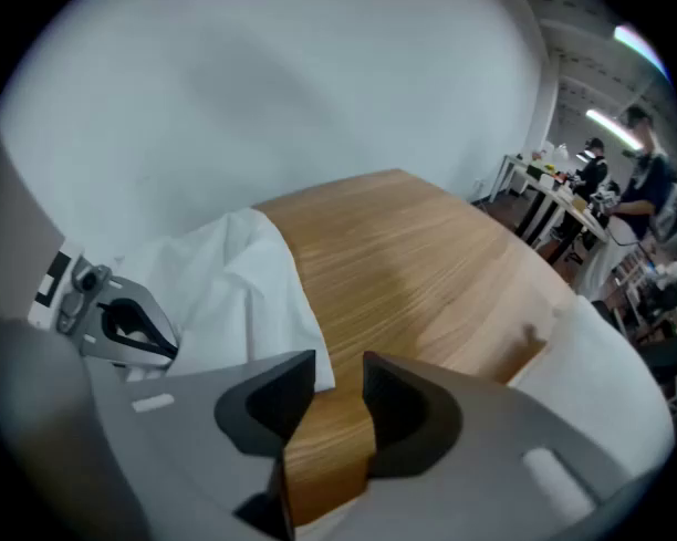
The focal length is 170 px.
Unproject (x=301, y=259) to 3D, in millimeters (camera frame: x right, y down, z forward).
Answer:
(-51, -15, 224)

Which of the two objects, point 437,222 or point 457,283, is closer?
point 457,283

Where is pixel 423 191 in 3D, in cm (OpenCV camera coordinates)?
(19.8, -18.4, 34.3)

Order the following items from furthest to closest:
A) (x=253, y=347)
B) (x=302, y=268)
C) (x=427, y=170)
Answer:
(x=427, y=170) > (x=302, y=268) > (x=253, y=347)

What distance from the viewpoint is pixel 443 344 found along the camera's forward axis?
140 mm

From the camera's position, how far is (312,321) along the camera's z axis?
0.548 feet

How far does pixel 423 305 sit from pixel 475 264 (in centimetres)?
11.7

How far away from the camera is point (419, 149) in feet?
2.618

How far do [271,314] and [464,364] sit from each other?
0.202m

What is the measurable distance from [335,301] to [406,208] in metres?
0.233

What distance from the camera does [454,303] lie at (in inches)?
6.53

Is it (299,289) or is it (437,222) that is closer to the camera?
(299,289)

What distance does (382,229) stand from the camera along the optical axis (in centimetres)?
25.5

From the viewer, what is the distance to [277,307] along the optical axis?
0.171 meters

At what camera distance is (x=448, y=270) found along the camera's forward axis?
196 millimetres

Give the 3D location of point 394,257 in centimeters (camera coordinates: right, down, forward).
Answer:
(7.5, -1.8, 21.5)

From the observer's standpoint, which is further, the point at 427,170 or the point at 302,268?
the point at 427,170

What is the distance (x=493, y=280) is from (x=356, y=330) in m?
0.203

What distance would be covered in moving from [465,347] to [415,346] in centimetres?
5.5

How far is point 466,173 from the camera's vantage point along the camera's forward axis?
46.12 inches

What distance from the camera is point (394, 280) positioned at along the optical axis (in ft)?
0.634

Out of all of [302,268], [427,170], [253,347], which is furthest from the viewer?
[427,170]

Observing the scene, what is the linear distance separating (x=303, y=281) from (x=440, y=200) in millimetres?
336
